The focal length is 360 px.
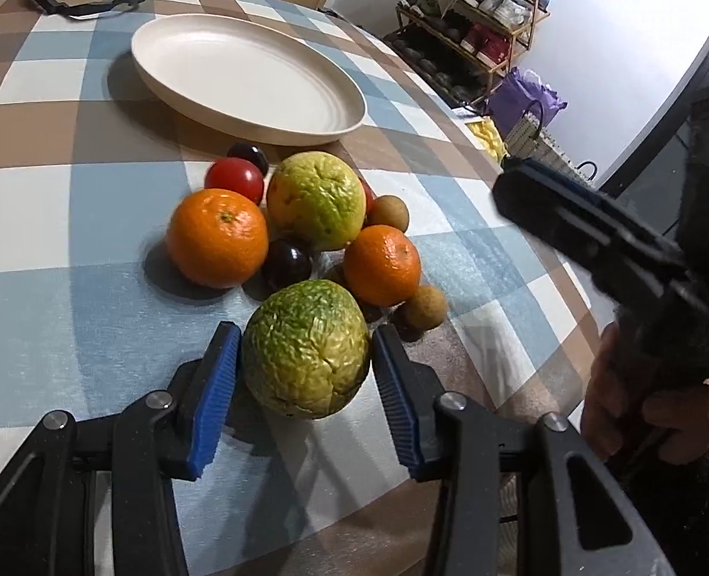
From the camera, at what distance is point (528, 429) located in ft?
0.251

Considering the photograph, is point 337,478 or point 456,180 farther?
point 456,180

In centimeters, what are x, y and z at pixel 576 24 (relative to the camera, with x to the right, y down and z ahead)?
(112.3, -115.8, 109.9)

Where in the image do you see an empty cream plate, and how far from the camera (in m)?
[252, 77], 0.254 m

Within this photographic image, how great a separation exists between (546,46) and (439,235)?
5.630 feet

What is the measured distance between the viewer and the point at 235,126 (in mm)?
179

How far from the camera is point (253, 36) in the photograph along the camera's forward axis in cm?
27.4

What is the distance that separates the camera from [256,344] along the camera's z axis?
10.8 centimetres

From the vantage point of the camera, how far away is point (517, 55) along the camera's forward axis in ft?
4.296

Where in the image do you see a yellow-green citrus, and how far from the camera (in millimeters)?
(317, 200), 152 millimeters

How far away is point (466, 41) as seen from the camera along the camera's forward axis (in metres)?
1.296

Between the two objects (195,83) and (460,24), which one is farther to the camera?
(460,24)

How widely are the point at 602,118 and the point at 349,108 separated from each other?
62.74 inches

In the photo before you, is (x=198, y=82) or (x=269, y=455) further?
(x=198, y=82)

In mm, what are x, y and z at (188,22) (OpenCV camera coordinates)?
(-142, -233, 227)

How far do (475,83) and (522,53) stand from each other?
0.981 ft

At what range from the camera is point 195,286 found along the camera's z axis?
14.4 cm

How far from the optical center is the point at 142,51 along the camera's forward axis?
0.598 feet

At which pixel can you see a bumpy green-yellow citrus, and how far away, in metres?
(305, 357), 0.104 metres

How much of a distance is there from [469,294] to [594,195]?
147mm
